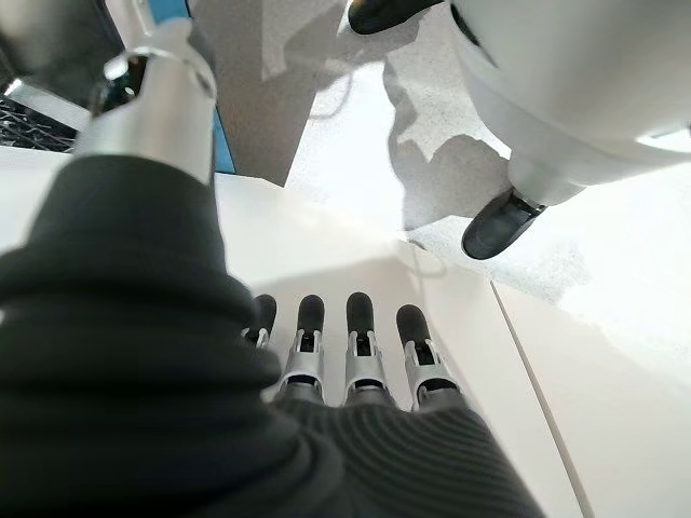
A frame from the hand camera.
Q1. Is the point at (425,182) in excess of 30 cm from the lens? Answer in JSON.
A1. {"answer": true}

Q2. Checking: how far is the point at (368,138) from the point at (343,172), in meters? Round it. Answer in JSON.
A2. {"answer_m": 0.07}

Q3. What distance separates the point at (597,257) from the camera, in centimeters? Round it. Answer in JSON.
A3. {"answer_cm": 50}

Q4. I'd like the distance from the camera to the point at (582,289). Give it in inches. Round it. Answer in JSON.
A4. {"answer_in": 20}

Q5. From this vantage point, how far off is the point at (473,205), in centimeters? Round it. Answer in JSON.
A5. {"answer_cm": 52}

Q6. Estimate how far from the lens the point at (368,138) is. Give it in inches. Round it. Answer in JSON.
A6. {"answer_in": 22}

